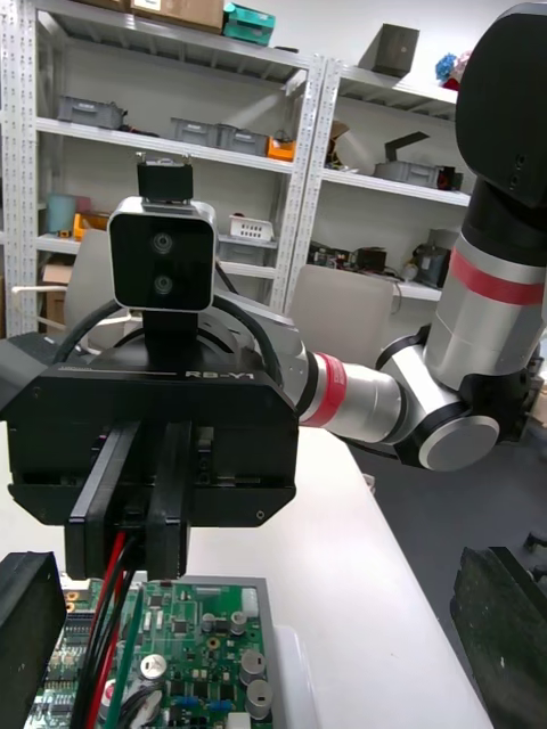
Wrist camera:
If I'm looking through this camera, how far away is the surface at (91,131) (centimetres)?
211.5 cm or so.

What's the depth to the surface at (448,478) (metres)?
Depth: 2.356 m.

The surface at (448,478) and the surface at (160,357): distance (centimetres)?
Looks like 244.2 cm.

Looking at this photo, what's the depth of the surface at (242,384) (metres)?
Its depth is about 0.186 m.

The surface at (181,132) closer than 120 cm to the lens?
Nope.

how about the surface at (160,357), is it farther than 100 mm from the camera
Yep.

